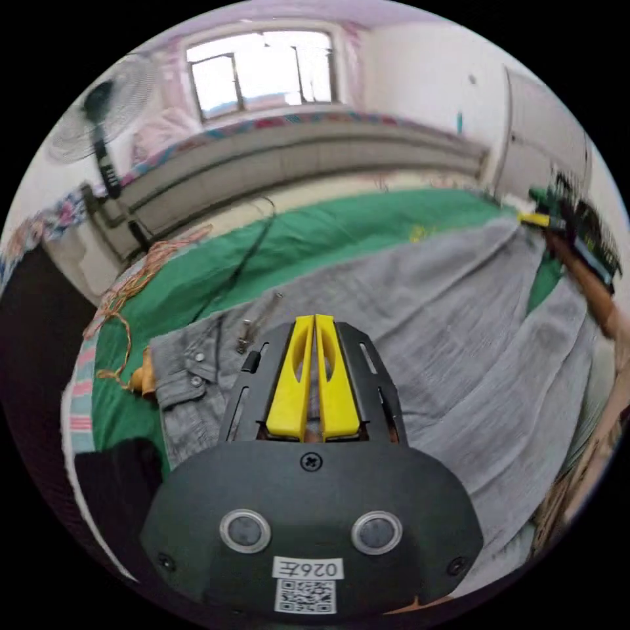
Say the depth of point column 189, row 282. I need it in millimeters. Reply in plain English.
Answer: The camera is separated from point column 189, row 282 by 291mm.
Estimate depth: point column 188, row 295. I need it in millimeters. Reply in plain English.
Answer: Along the camera's viewing axis, point column 188, row 295 is 283mm out.
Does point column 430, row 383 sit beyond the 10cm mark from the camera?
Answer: yes
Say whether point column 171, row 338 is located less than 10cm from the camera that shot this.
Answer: no
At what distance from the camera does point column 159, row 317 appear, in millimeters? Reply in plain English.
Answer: From the viewpoint of this photo, point column 159, row 317 is 270mm away.
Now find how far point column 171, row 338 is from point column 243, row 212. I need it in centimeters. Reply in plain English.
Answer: The direct distance between point column 243, row 212 and point column 171, row 338 works out to 44.0cm.
